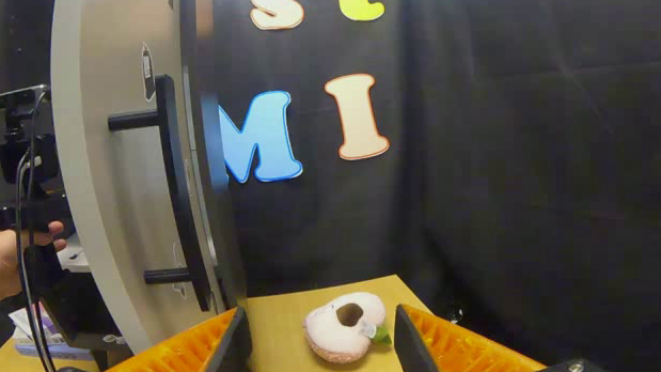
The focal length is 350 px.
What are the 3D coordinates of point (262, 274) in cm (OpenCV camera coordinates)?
(-20.1, 30.2, 97.8)

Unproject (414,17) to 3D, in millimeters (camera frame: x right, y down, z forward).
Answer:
(306, -666, 1045)

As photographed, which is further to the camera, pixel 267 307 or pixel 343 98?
pixel 343 98

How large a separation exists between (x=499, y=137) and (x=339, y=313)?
2.119ft

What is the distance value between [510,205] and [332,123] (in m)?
0.582

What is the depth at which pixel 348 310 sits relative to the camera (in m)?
0.651

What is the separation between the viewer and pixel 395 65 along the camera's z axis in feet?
3.419

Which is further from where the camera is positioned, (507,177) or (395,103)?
(395,103)

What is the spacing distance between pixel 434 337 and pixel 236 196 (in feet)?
2.910

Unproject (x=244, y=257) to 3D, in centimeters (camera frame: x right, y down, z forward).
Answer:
(-25.1, 24.0, 96.1)

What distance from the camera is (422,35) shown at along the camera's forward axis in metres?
1.027

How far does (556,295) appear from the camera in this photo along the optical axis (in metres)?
0.688

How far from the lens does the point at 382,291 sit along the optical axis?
34.81 inches

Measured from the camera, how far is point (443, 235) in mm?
1041

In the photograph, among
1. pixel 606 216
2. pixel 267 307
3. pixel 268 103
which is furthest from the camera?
pixel 268 103

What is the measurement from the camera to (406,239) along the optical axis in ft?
3.509

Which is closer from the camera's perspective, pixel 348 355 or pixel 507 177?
pixel 348 355

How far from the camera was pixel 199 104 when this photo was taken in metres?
0.415

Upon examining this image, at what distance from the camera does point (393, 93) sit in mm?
1040

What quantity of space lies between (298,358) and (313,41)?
100.0 cm

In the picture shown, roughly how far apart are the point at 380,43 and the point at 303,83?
31.4 centimetres

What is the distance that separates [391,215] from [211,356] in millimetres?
971

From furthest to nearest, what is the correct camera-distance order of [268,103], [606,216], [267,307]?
[268,103]
[267,307]
[606,216]
